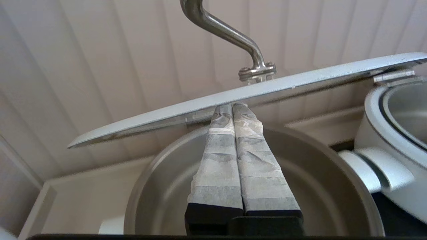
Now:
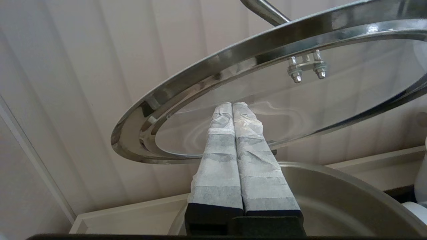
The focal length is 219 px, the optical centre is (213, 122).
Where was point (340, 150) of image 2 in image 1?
[297, 111]
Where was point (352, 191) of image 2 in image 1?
[299, 144]
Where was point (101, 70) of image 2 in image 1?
[48, 29]
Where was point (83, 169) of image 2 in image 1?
[44, 136]
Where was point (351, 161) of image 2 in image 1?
[306, 120]
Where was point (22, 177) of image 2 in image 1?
out of view
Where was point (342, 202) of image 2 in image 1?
[291, 154]
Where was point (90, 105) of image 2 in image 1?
[41, 68]
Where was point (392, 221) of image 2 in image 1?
[328, 167]
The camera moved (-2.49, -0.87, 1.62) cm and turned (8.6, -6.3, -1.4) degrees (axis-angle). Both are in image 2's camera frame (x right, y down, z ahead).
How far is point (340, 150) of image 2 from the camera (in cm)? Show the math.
Same point in image 1: (297, 111)
Lens distortion: small
Without the rotation = (297, 111) rotated by (-8.6, 6.3, 1.4) degrees = (326, 147)
Disparity in x = 326 − 340 = -14 px
Pixels from centre = 326 − 213 = 113 px
Depth = (focal length × move right − pixels from centre × move ahead) ÷ disparity = (219 × (-2.49) − 113 × 1.62) ÷ (-14) = (-545.31 − 183.06) ÷ (-14) = -728.37 ÷ (-14) = 52.0 cm
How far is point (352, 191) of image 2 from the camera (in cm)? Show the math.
Same point in image 1: (299, 144)
Lens distortion: small
Without the rotation = (299, 144) rotated by (-8.6, 6.3, 1.4) degrees = (330, 183)
Disparity in x = 330 − 352 = -22 px
Pixels from centre = 330 − 213 = 117 px
Depth = (focal length × move right − pixels from centre × move ahead) ÷ disparity = (219 × (-2.49) − 117 × 1.62) ÷ (-22) = (-545.31 − 189.54) ÷ (-22) = -734.85 ÷ (-22) = 33.4 cm
